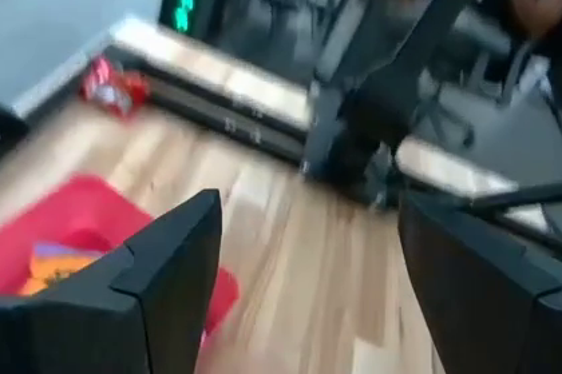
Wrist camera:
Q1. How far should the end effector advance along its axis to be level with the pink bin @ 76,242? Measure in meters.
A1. Roughly 0.26 meters ahead of the tips.

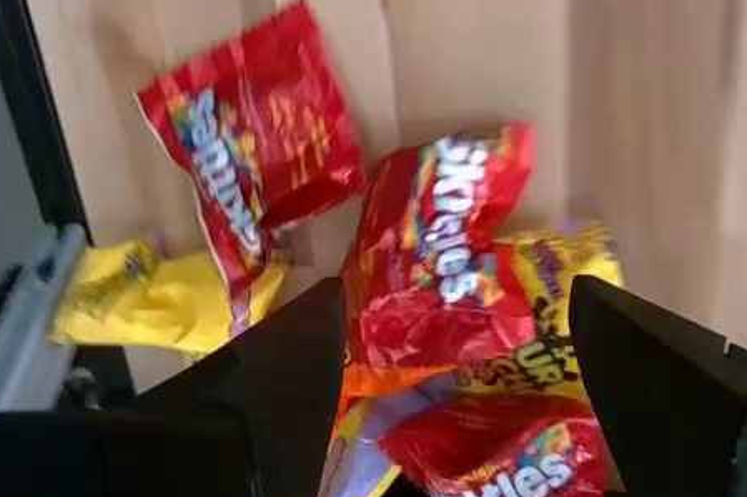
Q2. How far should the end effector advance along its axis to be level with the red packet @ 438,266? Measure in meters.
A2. Roughly 0.04 meters ahead of the tips.

